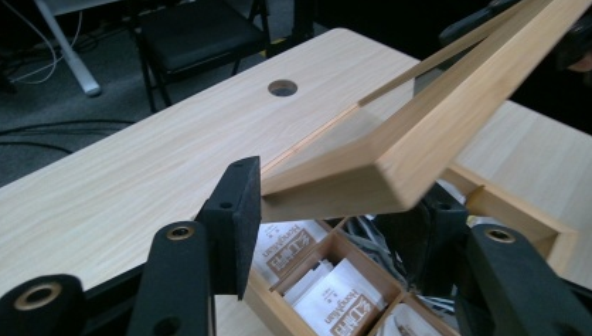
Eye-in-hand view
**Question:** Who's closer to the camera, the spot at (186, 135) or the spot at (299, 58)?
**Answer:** The spot at (186, 135) sits closer.

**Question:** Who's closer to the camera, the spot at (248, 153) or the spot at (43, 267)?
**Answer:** The spot at (43, 267) sits closer.

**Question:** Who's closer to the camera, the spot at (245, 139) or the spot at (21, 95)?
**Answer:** The spot at (245, 139) sits closer.

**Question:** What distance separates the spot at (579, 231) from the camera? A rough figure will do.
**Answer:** The spot at (579, 231) sits about 35 centimetres away.

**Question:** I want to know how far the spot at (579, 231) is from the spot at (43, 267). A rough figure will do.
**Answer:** Best guess: 58 centimetres.

